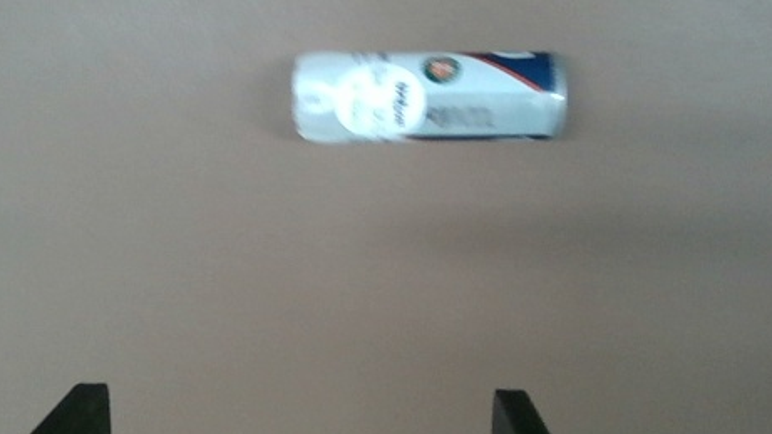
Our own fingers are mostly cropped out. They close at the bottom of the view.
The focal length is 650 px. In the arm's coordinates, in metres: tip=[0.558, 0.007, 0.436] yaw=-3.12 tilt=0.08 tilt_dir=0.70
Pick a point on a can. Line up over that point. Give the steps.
Can: at (380, 98)
Spot straight below the gripper: (364, 181)
Gap right in the picture ≈ 0.017 m
Gap up in the picture ≈ 0.077 m
Picture right, in the arm's axes = (cos(yaw), sin(yaw)) = (cos(-3.12), sin(-3.12)) = (-1.000, -0.022)
Picture up, in the arm's axes = (-sin(yaw), cos(yaw)) = (0.022, -1.000)
Move = gap right × picture right + gap up × picture up = 0.017 × (-1.000, -0.022) + 0.077 × (0.022, -1.000) = (-0.015, -0.077) m
Goal = tip + move = (0.558, 0.007) + (-0.015, -0.077) = (0.543, -0.070) m
Distance to move = √((-0.015)² + (-0.077)²) = 0.078 m
Lined up before the move (within 0.02 m)? 0.078 ≥ 0.02, so no
